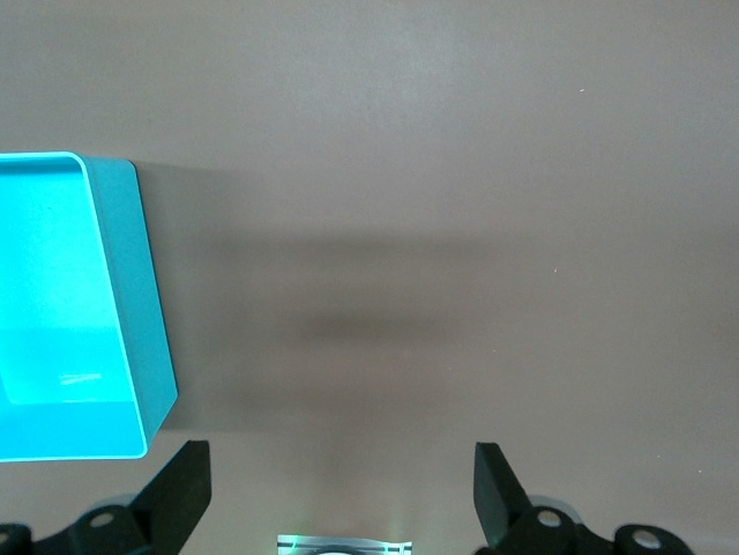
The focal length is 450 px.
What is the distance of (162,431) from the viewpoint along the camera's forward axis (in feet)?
1.957

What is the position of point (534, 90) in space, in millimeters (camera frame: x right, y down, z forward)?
(167, -199, 461)

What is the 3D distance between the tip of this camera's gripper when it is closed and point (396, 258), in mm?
367

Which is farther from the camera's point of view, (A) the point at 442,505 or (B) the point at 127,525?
(A) the point at 442,505

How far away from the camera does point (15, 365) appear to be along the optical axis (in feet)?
1.864

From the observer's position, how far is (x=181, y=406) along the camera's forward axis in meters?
0.584

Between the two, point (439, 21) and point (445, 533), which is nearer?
point (439, 21)

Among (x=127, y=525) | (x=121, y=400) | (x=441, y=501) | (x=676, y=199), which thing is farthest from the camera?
(x=441, y=501)

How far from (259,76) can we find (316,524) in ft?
1.934

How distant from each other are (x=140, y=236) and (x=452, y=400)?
42.1 centimetres

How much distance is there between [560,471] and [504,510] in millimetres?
572

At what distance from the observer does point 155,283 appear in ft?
1.728

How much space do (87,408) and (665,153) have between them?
2.465 feet

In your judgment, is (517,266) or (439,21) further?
(517,266)

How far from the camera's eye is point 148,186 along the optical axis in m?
0.499

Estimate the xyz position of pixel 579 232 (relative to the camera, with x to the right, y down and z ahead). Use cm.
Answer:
(23.3, -5.6, 50.5)

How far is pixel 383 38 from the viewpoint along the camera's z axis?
1.473ft

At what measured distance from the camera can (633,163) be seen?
1.578 ft

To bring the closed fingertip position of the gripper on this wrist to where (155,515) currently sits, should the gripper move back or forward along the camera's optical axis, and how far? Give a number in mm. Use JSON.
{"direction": "back", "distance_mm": 50}

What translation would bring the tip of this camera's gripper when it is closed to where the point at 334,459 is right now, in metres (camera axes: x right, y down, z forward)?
(-0.042, 0.177, 0.441)

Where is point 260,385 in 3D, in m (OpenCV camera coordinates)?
(-0.144, 0.132, 0.572)

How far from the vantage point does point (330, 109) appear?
1.543 feet

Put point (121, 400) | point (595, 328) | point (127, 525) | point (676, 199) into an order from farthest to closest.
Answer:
point (121, 400), point (595, 328), point (676, 199), point (127, 525)

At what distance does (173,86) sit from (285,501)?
546 mm

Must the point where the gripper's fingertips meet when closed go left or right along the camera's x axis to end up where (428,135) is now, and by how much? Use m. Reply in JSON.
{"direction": "right", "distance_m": 0.070}

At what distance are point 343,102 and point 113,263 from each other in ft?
0.926

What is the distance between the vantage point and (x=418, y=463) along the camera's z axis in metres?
0.604
